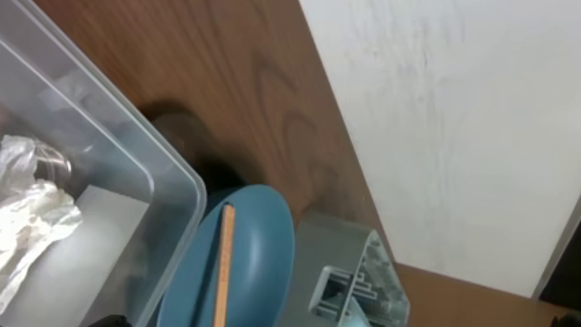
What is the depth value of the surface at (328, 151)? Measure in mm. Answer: 658 millimetres
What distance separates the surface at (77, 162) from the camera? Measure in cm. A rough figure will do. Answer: 28 centimetres
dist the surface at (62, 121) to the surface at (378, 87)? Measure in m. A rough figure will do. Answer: 0.42 metres
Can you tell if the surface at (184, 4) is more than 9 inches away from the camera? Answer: yep
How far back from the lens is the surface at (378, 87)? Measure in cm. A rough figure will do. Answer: 59 centimetres
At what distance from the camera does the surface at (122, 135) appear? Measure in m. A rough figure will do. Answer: 0.23 metres
